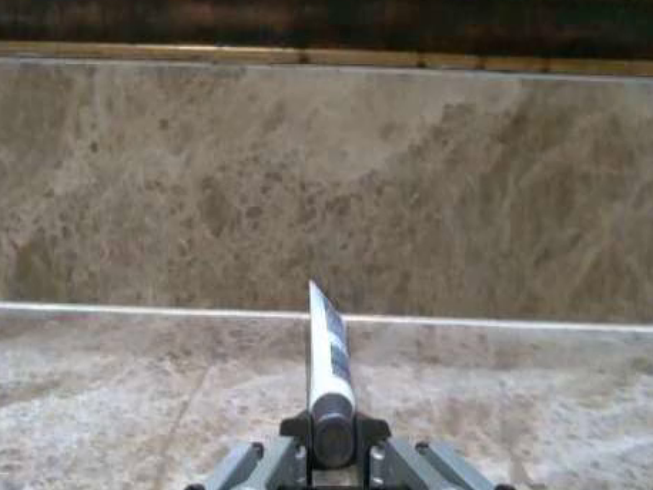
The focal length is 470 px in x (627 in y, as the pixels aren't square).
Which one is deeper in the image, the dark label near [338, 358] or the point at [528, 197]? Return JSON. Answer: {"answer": "point at [528, 197]"}
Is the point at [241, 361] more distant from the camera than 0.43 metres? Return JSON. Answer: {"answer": false}
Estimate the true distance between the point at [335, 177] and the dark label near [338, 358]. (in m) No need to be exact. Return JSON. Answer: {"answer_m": 0.10}
